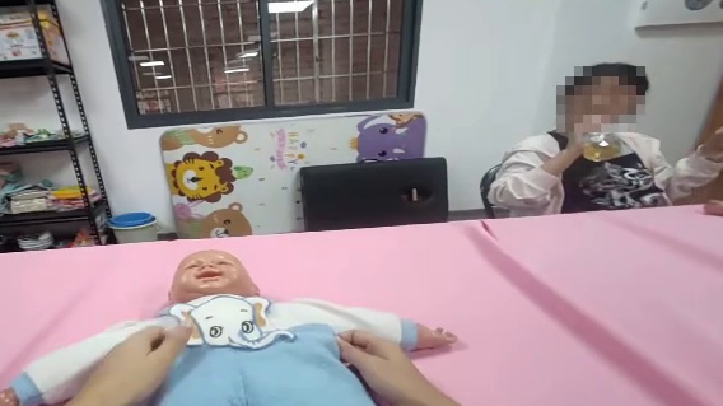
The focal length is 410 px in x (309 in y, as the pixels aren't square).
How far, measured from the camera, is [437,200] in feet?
9.33

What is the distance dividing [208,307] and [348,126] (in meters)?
2.30

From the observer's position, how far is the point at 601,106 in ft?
4.83

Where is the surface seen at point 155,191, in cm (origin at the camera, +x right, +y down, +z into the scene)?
(-115.3, -9.5, 212.9)

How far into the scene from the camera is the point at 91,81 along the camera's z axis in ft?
6.63

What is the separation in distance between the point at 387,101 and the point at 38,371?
8.718 ft

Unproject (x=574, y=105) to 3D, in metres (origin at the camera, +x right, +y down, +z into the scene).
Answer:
(0.565, -0.363, 1.452)

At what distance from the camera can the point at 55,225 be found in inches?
75.27

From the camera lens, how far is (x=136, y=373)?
0.27 m

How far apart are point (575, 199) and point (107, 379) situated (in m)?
1.49

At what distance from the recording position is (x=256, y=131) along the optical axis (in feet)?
7.38

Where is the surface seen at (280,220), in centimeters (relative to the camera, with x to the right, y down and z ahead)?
(-48.6, 14.3, 250.6)

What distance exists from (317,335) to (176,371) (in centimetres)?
13.8

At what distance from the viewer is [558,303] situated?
2.067 ft

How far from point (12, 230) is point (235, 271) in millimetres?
2324

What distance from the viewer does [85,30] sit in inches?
71.54

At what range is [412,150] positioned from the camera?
2.95 metres
